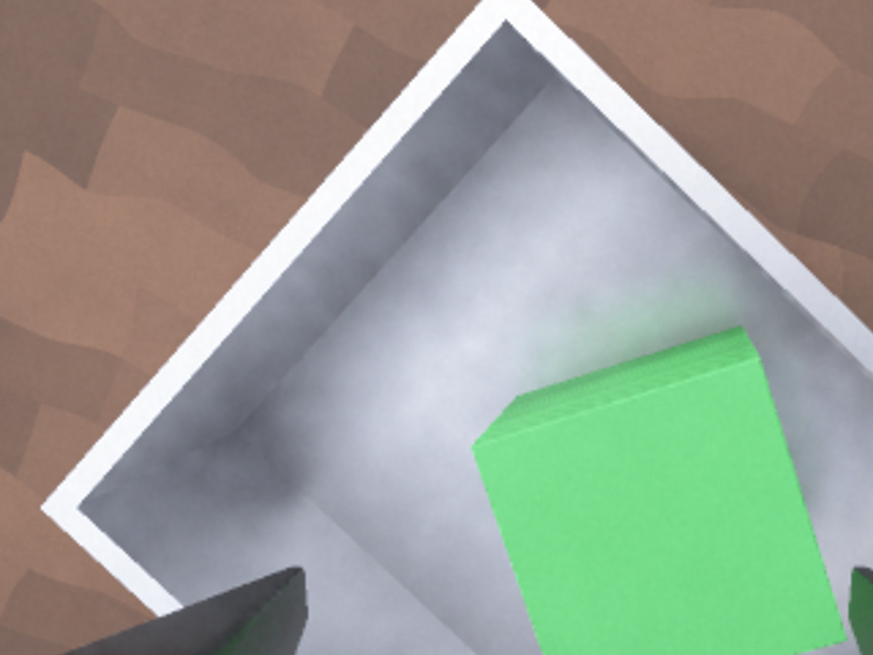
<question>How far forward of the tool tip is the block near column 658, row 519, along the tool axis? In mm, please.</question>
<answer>30 millimeters</answer>
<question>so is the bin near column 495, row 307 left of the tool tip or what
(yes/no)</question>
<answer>yes</answer>
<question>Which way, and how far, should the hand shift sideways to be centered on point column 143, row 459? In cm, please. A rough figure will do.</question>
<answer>left 9 centimeters</answer>
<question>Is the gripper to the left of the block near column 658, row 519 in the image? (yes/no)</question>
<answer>yes</answer>
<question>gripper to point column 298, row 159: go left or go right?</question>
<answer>left</answer>
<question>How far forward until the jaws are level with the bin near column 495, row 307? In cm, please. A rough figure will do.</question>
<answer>10 centimeters</answer>
